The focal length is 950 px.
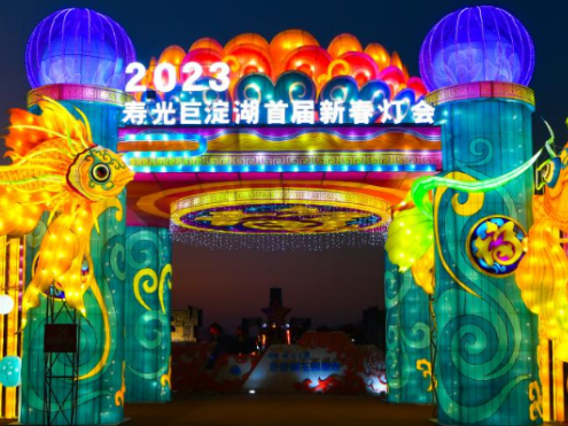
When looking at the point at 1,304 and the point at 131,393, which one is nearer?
the point at 1,304

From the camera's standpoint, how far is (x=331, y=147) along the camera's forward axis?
17.6m

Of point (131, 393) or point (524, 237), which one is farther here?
point (131, 393)

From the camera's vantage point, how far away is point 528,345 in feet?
53.5

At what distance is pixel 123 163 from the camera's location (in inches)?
584

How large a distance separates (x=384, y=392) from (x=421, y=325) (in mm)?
7406

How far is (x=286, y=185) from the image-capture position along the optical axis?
1948 cm

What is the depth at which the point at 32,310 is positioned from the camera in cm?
1668

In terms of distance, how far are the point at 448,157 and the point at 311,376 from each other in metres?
15.0

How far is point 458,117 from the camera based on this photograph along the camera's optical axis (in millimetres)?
16715

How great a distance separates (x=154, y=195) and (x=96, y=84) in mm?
4978

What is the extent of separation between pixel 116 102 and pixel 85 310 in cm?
381

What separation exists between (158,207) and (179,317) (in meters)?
26.9

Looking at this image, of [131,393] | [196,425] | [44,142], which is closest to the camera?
[44,142]

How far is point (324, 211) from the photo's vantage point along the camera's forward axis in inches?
869

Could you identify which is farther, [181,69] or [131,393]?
[131,393]

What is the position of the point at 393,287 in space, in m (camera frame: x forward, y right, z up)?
(24.45, 2.80, -1.92)

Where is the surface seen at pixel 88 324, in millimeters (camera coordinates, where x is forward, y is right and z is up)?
(16552, -3435, -1959)

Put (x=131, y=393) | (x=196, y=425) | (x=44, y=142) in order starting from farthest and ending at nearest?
1. (x=131, y=393)
2. (x=196, y=425)
3. (x=44, y=142)

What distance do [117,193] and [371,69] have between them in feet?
22.4

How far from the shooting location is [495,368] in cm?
1614

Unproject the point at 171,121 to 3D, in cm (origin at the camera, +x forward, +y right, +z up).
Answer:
(1768, -211, 172)

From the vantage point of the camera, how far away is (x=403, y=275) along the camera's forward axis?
23616mm
